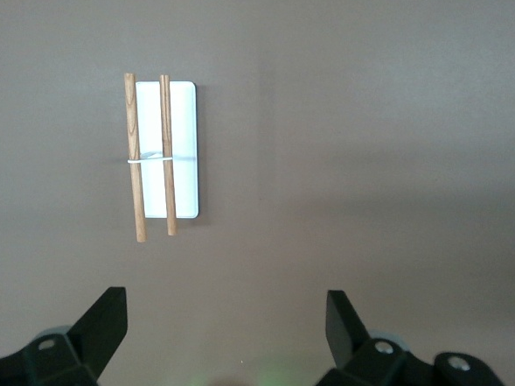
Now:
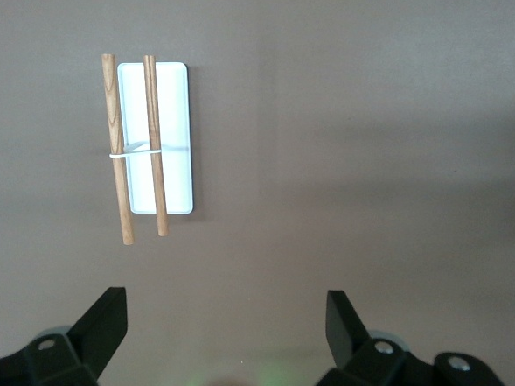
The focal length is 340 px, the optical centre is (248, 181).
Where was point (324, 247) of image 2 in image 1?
[319, 249]
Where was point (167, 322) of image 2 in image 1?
[172, 322]
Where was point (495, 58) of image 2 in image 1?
[467, 80]
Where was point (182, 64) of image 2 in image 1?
[191, 83]
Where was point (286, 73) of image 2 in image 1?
[283, 91]
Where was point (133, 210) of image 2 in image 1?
[145, 212]
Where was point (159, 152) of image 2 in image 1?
[171, 159]
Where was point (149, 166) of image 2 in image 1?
[161, 172]
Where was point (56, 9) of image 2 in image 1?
[81, 35]
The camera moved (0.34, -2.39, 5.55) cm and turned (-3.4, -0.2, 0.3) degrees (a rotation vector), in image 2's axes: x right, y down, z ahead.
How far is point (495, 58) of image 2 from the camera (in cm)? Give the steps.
Same point in image 1: (467, 80)
Lens distortion: small
With the camera's turn undone = (467, 80) rotated by (3.4, 0.2, -0.3) degrees = (472, 56)
Shift in x = 472 - 495 = -23 px
Pixels from centre = 472 - 248 = 224 px
Depth = (focal length * move right - pixels from centre * move ahead) / shift = (340 * 0.34 - 224 * 5.55) / (-23) = (115.6 - 1243.2) / (-23) = -1127.6 / (-23) = 49.0 cm
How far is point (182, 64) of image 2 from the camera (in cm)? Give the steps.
Same point in image 1: (191, 83)
Lens distortion: small
With the camera's turn undone = (191, 83) rotated by (3.4, 0.2, -0.3) degrees = (191, 61)
Shift in x = 191 - 182 = 9 px, too small to triangulate
Depth ~ 50.6 cm
